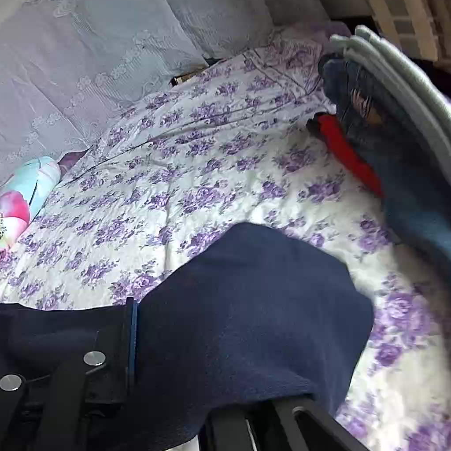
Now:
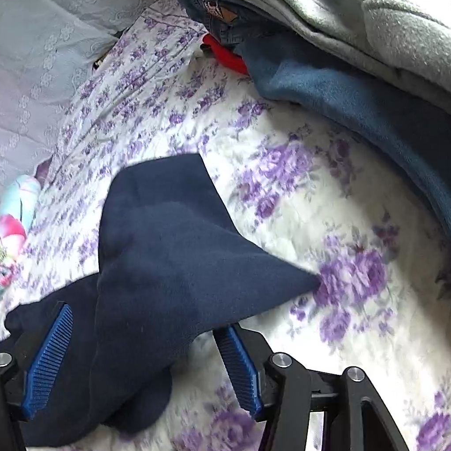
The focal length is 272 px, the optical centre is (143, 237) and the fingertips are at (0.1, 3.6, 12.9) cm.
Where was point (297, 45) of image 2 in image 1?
[449, 203]
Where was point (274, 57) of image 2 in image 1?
[421, 199]
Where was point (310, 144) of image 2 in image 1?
[432, 306]
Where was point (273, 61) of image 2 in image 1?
[419, 203]
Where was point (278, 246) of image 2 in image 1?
[391, 398]
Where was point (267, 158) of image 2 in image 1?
[394, 303]
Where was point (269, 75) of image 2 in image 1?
[412, 214]
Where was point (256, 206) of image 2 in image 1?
[377, 350]
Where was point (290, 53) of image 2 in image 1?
[441, 208]
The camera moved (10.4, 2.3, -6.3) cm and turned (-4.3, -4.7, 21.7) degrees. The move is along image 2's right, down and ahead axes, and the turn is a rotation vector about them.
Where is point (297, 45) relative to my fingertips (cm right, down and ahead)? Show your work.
Match in image 1: (449, 203)
Lens distortion: too large to triangulate
Depth ≈ 15.0 cm
Right of the camera ≈ 12.4 cm
Down from the camera ≈ -15.5 cm
From the fingertips = (right, down, depth) − fingertips = (12.4, -15.5, 15.0) − (0.1, 3.6, 12.9) = (12.3, -19.1, 2.1) cm
Between the fingers? no
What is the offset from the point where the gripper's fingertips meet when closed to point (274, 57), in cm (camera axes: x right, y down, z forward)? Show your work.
Match in image 1: (421, 199)
Lens distortion: too large to triangulate
Depth ≈ 17.1 cm
Right of the camera ≈ 11.0 cm
Down from the camera ≈ -15.2 cm
From the fingertips = (right, down, depth) − fingertips = (11.0, -15.2, 17.1) − (0.1, 3.6, 12.9) = (10.9, -18.8, 4.2) cm
Between the fingers? no
